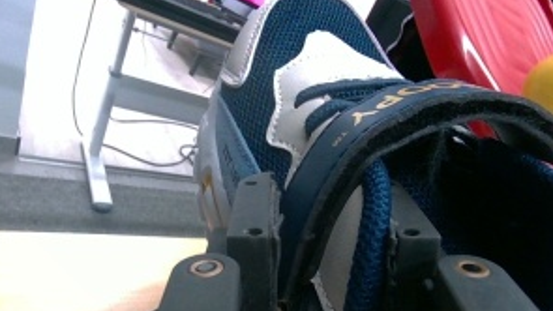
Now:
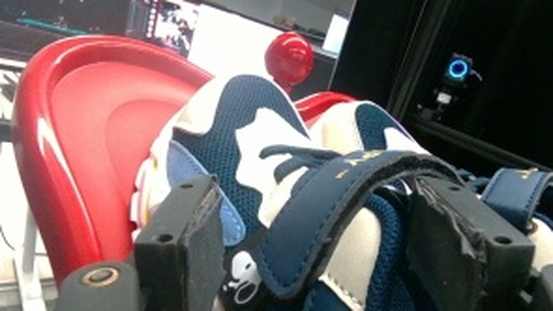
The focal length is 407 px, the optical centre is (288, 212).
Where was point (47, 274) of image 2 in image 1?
[110, 163]
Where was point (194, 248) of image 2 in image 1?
on the gripper
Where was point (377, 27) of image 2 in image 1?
out of view
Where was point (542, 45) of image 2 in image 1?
out of view
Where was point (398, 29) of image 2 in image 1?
out of view
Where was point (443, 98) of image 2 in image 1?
hidden
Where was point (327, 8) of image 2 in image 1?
out of view
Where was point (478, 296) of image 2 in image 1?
on the gripper
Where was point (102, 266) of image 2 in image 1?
on the gripper
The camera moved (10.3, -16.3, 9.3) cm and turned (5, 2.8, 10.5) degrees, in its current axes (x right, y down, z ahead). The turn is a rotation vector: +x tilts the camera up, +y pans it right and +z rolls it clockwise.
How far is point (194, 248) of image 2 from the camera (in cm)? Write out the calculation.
Same point in image 1: it moves with the camera, so can't triangulate
Estimated depth ≈ 8.3 cm
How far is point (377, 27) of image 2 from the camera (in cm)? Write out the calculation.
Same point in image 1: out of view, so can't triangulate
Estimated depth ≈ 137.0 cm
